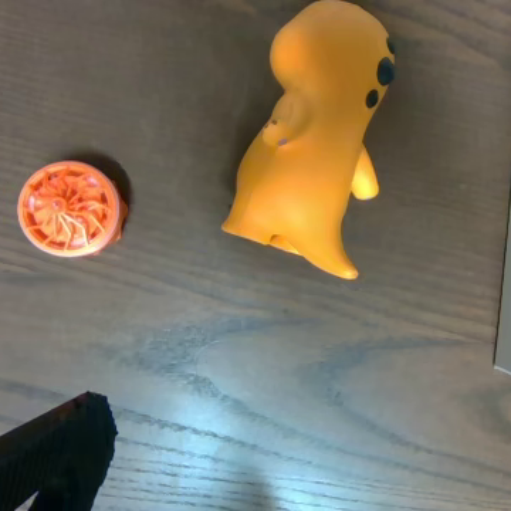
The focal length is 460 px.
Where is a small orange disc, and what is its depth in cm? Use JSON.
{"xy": [73, 210], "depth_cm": 24.6}
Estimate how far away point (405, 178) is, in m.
0.295
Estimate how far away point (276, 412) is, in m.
0.284
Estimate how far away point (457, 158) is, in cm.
30.0
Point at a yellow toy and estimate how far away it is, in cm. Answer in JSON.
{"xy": [307, 162], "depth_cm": 22.0}
